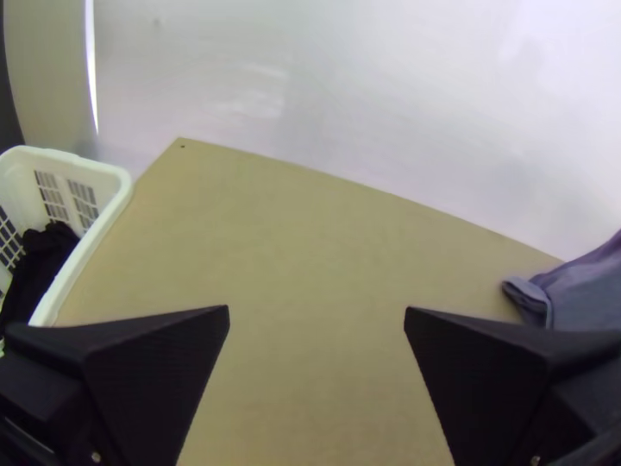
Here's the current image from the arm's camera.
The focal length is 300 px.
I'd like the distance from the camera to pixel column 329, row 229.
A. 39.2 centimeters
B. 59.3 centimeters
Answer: A. 39.2 centimeters
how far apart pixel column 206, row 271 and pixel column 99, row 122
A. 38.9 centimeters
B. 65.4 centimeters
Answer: B. 65.4 centimeters
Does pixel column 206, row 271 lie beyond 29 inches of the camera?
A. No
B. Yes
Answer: A. No
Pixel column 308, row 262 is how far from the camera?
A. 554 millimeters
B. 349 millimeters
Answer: B. 349 millimeters
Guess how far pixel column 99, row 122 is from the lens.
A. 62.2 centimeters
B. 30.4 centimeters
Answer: A. 62.2 centimeters
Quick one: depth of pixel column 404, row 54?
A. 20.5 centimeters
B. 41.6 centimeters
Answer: B. 41.6 centimeters
